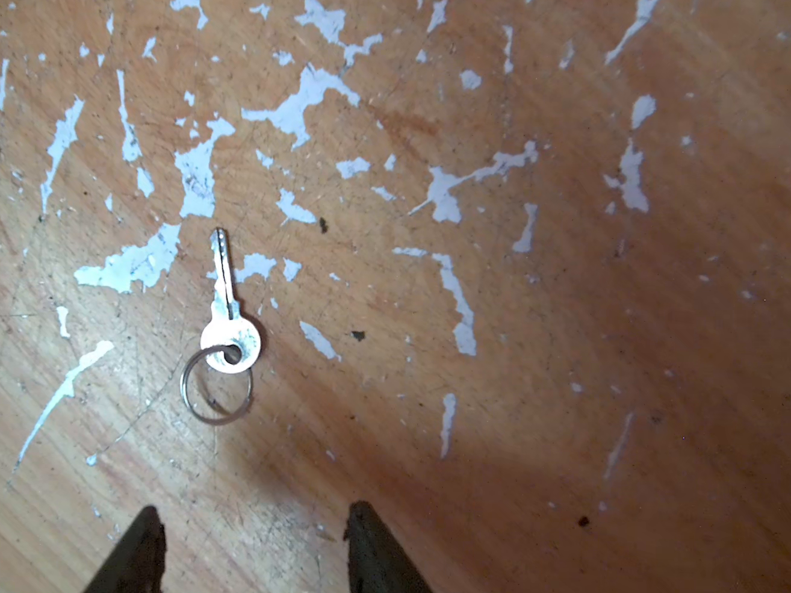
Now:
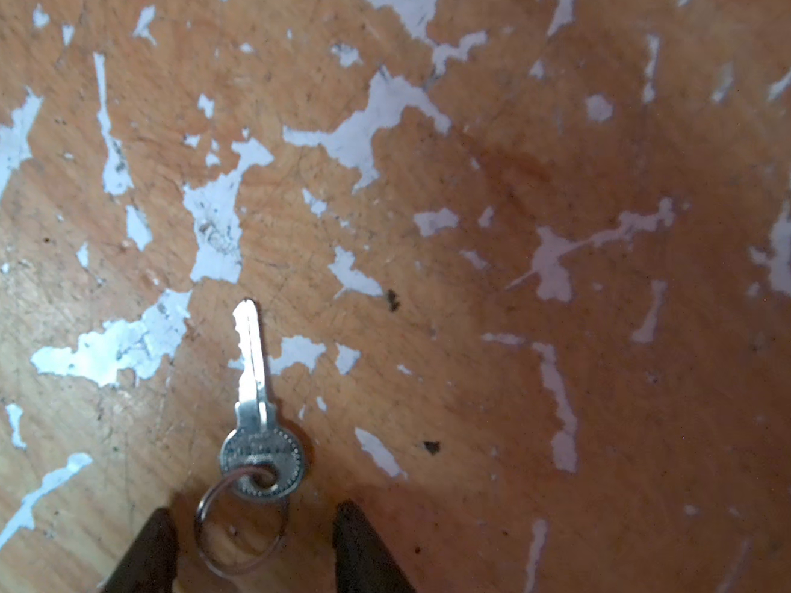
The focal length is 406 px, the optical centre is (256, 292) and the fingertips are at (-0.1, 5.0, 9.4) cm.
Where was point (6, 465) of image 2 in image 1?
[56, 350]
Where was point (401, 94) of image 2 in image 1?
[323, 80]
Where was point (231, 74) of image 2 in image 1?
[205, 76]
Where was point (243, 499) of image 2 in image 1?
[217, 372]
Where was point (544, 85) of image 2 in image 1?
[427, 66]
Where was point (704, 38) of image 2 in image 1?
[547, 23]
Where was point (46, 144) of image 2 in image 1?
[86, 130]
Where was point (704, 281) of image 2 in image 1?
[568, 202]
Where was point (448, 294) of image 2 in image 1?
[364, 219]
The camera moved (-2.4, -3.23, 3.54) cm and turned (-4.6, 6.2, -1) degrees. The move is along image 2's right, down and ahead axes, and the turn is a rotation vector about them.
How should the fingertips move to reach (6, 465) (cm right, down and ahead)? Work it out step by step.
Match in image 1: (56, 350)
Lens distortion: small
With the camera's turn undone = (56, 350) rotated by (4.6, -6.2, 1) degrees = (-1, 316)
Disparity in y = 316 - 465 = -149 px
Pixels from centre = 316 - 292 = 24 px
Depth = (focal length × move down - pixels from centre × move ahead) / disparity = (406 × (-3.23) - 24 × 3.54) / (-149) = (-1311.38 - 84.96) / (-149) = -1396.34 / (-149) = 9.4 cm
Right of the camera ≈ -5.8 cm
Down from the camera ≈ 3.8 cm
Offset = (right, down, depth) - fingertips = (-5.8, 3.8, 9.4) - (-0.1, 5.0, 9.4) = (-5.7, -1.2, 0.0) cm
Between the fingers? no
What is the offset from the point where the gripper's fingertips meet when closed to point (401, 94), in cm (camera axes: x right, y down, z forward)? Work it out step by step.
Match in image 1: (323, 80)
Lens distortion: small
With the camera's turn undone = (323, 80) rotated by (4.6, -6.2, 1) degrees = (285, 41)
Disparity in x = 285 - 401 = -116 px
Pixels from centre = 285 - 256 = 29 px
Depth = (focal length × move right - pixels from centre × move ahead) / disparity = (406 × (-2.4) - 29 × 3.54) / (-116) = (-974.4 - 102.66) / (-116) = -1077.06 / (-116) = 9.3 cm
Right of the camera ≈ 3.4 cm
Down from the camera ≈ -4.3 cm
Offset = (right, down, depth) - fingertips = (3.4, -4.3, 9.3) - (-0.1, 5.0, 9.4) = (3.5, -9.3, -0.1) cm
Between the fingers? no
